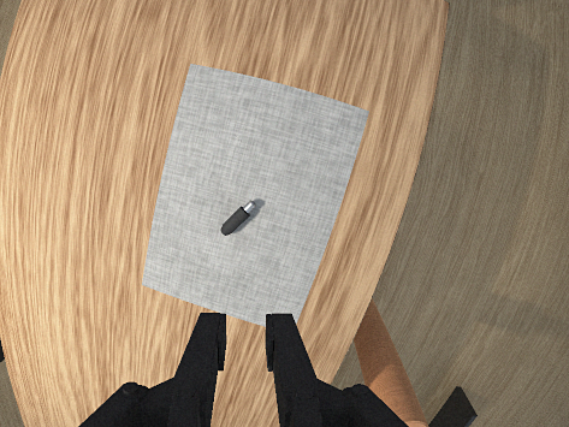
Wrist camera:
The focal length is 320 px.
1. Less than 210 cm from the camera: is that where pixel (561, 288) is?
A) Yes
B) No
A) Yes
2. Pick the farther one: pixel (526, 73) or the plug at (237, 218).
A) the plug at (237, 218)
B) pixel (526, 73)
B) pixel (526, 73)
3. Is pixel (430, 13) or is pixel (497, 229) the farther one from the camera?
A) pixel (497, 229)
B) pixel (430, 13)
A) pixel (497, 229)
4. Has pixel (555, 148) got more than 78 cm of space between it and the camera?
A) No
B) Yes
B) Yes
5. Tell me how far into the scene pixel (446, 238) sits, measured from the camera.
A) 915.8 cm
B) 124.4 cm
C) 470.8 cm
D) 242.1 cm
B) 124.4 cm
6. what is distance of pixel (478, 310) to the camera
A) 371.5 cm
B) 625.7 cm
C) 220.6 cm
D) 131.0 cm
D) 131.0 cm
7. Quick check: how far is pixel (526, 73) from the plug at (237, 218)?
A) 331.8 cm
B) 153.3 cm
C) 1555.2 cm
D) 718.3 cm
B) 153.3 cm
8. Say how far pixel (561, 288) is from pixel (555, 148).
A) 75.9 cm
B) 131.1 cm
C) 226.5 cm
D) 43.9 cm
A) 75.9 cm
